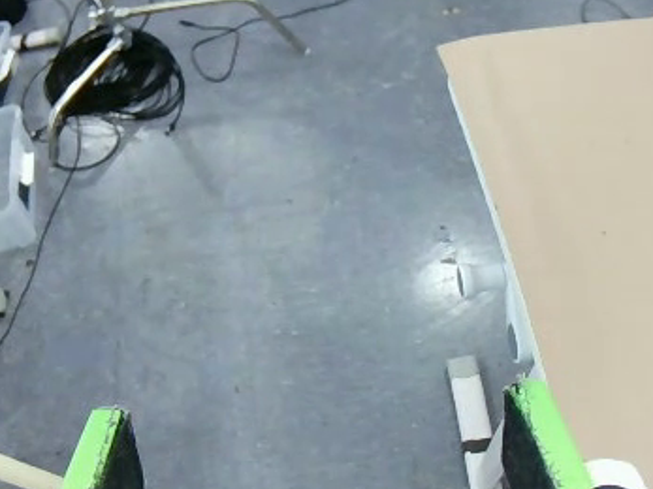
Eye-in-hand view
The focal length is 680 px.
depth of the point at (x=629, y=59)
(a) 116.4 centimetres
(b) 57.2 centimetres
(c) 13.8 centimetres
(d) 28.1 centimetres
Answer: b
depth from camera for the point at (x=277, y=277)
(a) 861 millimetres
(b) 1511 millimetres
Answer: b
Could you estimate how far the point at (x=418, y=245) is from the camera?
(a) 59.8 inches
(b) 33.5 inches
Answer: a
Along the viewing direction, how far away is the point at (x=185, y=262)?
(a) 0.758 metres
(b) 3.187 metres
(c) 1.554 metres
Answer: c
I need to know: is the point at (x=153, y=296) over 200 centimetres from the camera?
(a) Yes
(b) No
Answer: b
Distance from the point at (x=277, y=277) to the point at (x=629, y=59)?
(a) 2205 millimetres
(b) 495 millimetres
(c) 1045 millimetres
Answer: c
